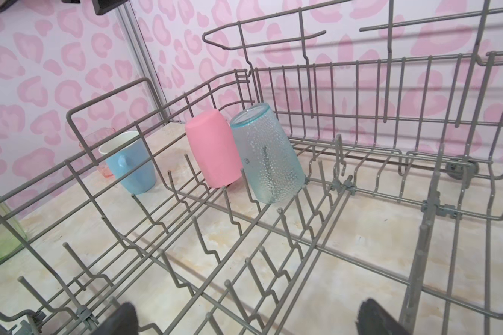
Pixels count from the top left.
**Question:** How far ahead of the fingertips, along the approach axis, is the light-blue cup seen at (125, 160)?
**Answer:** 360 millimetres

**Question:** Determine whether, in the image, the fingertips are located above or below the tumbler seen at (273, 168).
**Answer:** Below

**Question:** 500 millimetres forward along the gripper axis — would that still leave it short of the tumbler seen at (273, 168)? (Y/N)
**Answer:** N

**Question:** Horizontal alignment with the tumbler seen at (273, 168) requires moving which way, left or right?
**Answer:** Right

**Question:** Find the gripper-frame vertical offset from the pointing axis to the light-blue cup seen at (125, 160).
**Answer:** Down 100 millimetres

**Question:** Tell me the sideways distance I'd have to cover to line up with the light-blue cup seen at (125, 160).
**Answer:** Left 213 millimetres

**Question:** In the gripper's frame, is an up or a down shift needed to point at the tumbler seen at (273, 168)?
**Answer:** Down

